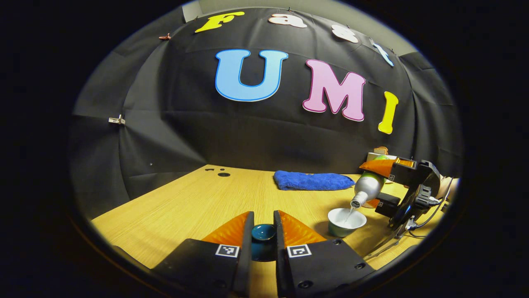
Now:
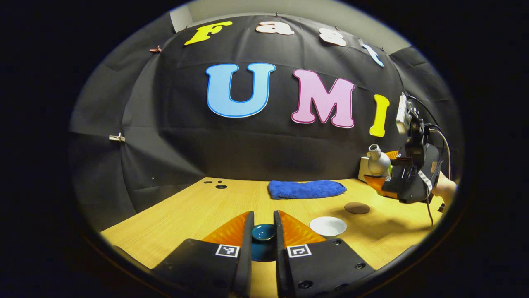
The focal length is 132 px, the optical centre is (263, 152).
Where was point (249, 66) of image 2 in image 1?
[261, 52]
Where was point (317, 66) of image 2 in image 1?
[329, 58]
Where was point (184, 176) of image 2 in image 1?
[185, 162]
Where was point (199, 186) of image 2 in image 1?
[200, 174]
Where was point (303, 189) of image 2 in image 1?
[312, 180]
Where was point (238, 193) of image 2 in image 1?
[242, 181]
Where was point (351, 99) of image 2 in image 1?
[361, 93]
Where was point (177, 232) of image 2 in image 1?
[173, 223]
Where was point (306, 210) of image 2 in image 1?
[315, 202]
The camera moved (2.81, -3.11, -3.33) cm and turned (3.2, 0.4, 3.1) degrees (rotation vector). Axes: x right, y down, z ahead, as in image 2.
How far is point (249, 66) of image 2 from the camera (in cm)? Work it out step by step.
Same point in image 1: (261, 52)
Lens distortion: too large to triangulate
Estimated depth ~ 52.2 cm
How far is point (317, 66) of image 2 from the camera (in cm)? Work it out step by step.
Same point in image 1: (329, 58)
Lens distortion: too large to triangulate
Estimated depth ~ 53.5 cm
